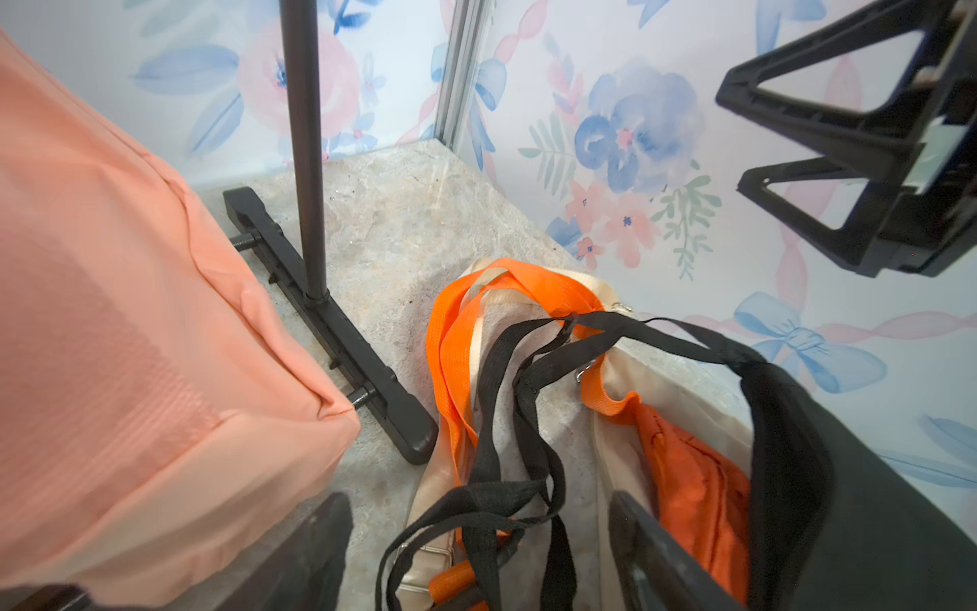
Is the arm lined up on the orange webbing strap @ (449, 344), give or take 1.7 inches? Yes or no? No
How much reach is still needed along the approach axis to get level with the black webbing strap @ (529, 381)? 19.8 centimetres
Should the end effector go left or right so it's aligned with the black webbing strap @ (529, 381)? Right
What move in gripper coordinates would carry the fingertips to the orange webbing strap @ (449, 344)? Left: 2.9 centimetres, down: 7.3 centimetres and forward: 19.5 centimetres
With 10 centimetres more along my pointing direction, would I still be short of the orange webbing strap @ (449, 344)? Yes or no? Yes
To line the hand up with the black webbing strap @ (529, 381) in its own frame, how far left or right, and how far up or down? Right: 4.5 centimetres and down: 11.4 centimetres
